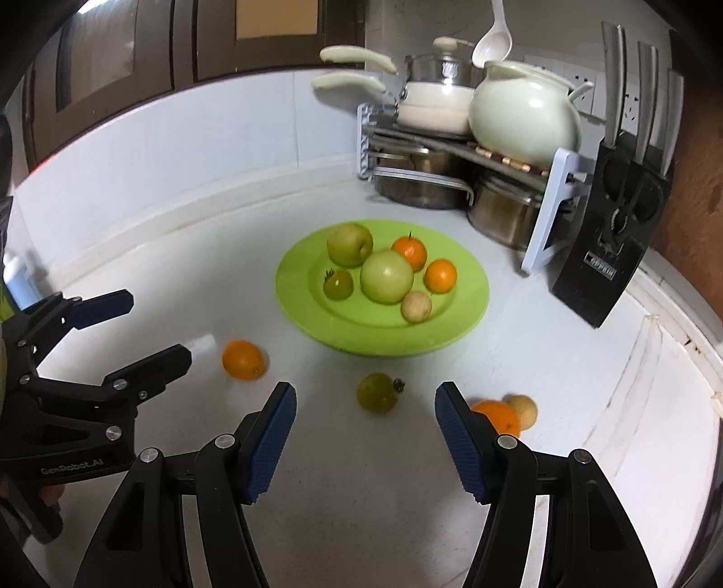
Does the green tomato seen at <377, 392> come in wider than 10 millimetres? Answer yes or no.
Answer:
yes
To end up at the smooth orange citrus fruit seen at <503, 417>, should the lime green plate seen at <360, 325> be nudged left or right?
Answer:
right
With respect to the camera, is the lime green plate seen at <360, 325> moved farther or closer when it's brought to the smooth orange citrus fruit seen at <503, 417>?
Answer:
closer
The smooth orange citrus fruit seen at <503, 417>: which way does the green tomato seen at <377, 392> have to move to get there, right or left?
Answer:
right
